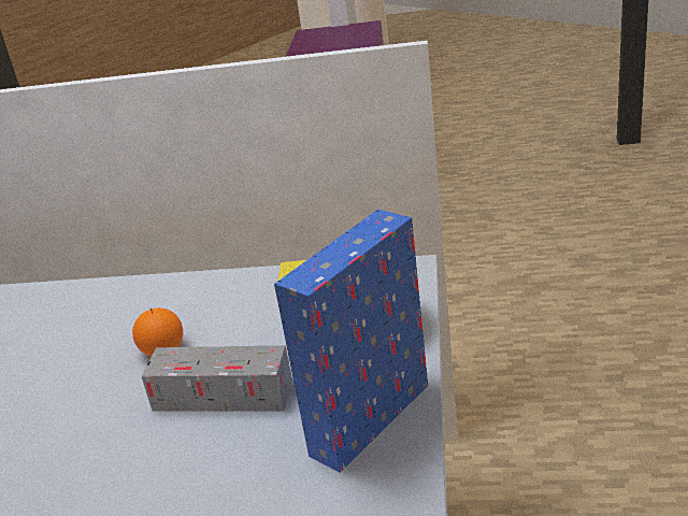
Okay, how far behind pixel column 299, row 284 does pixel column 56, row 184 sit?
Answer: Depth difference is 0.78m.
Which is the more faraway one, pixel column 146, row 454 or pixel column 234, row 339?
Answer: I think pixel column 234, row 339.
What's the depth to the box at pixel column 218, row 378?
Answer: Estimated at 1.21m.
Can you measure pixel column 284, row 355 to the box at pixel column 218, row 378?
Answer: Roughly 0.10m.
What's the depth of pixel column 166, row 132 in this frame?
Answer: 1.68m.
